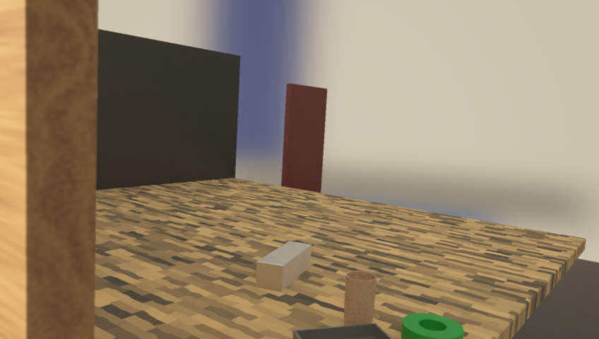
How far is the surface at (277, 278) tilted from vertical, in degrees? 0
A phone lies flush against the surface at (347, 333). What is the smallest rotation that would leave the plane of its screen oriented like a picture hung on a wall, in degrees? 0
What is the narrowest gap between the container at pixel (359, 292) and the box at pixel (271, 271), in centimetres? 12.5
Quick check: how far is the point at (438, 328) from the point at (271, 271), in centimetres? 24.4
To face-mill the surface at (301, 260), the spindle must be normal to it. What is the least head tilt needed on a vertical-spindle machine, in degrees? 90
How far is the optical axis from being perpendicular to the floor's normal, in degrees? 6
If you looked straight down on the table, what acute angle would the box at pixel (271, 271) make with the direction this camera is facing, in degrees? 19
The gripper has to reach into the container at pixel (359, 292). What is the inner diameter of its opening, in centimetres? 3.4
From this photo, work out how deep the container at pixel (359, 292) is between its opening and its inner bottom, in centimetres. 6.0
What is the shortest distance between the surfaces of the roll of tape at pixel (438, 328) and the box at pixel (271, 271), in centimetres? 18.9
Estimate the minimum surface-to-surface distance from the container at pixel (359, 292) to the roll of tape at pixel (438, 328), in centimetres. 3.5
